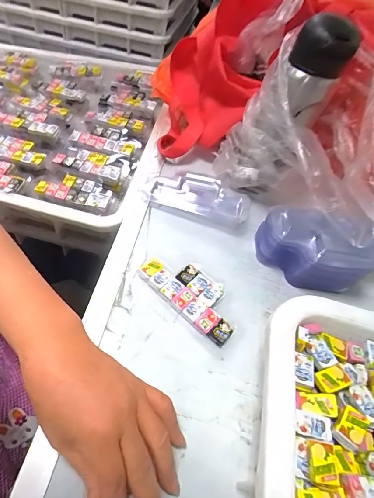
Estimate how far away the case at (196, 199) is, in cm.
43.9
